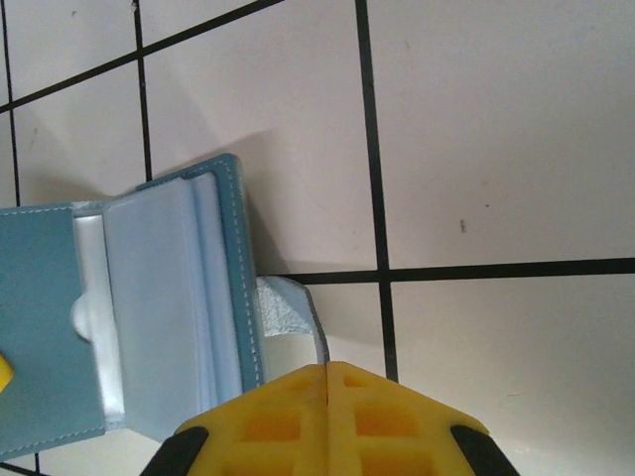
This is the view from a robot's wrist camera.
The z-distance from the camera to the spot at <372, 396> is 7.4 centimeters.
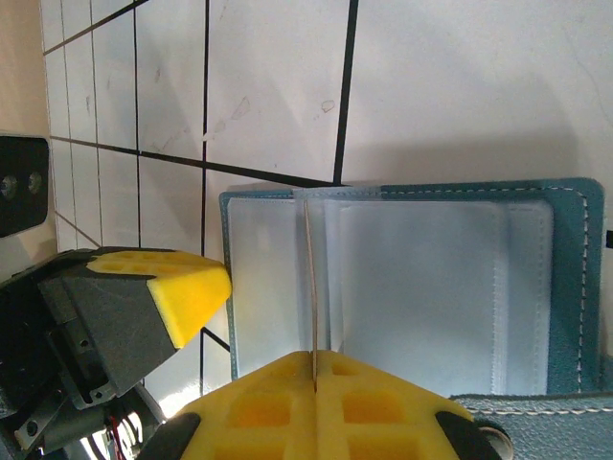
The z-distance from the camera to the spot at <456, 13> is 10.3 centimeters.
